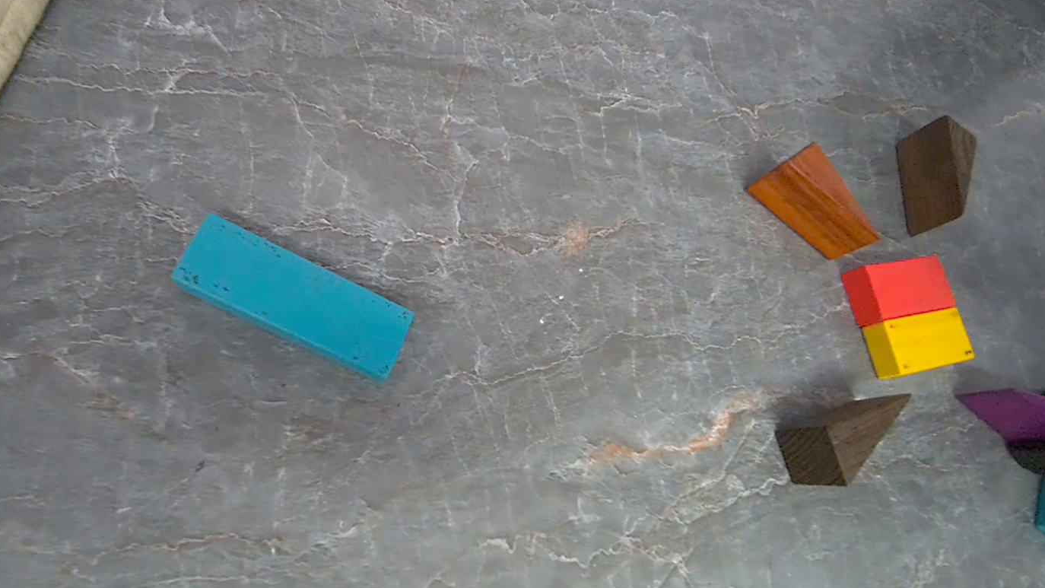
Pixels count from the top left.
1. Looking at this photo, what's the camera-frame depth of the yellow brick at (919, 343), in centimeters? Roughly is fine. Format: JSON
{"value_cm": 28}
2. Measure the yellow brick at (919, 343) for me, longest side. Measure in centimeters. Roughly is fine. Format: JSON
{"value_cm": 6}
